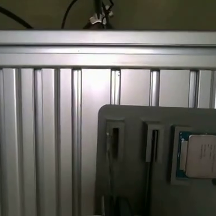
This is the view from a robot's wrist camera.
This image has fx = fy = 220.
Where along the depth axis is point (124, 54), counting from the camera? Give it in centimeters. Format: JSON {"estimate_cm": 22.5}
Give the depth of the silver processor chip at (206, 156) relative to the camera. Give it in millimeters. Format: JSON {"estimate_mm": 212}
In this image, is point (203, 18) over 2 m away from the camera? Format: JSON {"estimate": false}
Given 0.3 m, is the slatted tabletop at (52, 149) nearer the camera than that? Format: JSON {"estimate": true}
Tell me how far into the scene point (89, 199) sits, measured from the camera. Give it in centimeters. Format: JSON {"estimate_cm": 23.1}
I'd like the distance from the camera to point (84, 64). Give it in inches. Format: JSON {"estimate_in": 8.8}
